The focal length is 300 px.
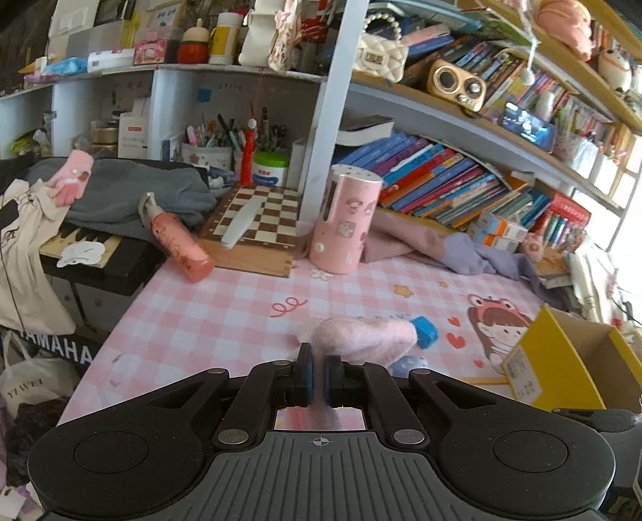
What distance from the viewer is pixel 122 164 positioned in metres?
0.487

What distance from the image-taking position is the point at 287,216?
20.23 inches

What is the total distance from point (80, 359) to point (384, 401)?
91.1 centimetres

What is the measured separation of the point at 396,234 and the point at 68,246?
588mm

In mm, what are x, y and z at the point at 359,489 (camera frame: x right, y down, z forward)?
(7, 39, 44)

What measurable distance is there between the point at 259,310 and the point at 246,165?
0.327 metres

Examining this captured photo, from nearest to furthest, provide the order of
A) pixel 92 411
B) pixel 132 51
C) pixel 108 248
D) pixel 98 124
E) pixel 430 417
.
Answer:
pixel 430 417 → pixel 92 411 → pixel 108 248 → pixel 132 51 → pixel 98 124

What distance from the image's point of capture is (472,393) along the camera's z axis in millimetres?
75

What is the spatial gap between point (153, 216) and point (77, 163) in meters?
0.297

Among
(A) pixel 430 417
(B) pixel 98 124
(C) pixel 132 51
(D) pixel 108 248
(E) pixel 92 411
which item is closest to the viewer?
(A) pixel 430 417

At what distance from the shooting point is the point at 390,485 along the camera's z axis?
45 millimetres

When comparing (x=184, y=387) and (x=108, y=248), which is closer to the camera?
(x=184, y=387)

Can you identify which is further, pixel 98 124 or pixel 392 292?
pixel 98 124

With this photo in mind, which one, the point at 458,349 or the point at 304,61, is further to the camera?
the point at 304,61

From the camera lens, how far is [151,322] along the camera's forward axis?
310 mm

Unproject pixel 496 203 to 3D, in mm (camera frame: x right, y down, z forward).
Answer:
(436, -184, 649)

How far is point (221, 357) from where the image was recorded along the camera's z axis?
0.299 metres

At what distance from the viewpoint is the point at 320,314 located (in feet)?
1.297

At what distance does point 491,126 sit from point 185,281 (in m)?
0.643

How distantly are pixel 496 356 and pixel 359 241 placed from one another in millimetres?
282

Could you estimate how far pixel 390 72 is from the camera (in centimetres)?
46.0

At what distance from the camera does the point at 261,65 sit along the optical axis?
418 mm

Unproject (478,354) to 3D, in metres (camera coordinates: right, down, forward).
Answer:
(0.229, 0.115, 0.390)
